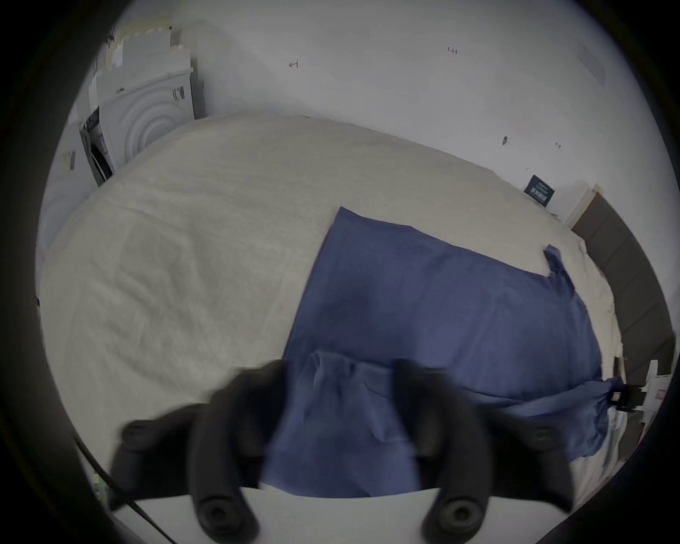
the surface at (358, 290) camera range (m)	0.21
the surface at (188, 164) camera range (m)	0.34
3D distance between the surface at (394, 357) and the surface at (358, 290) (m)	0.08
Euclidean distance the surface at (378, 132) to the surface at (188, 164) (m)	0.65
the surface at (314, 245) depth (from camera) (m)	0.23
z offset the surface at (378, 132) from the surface at (394, 357) (m)	0.47
the surface at (417, 316) camera distance (m)	0.20
lens-to-surface at (491, 221) distance (m)	0.35
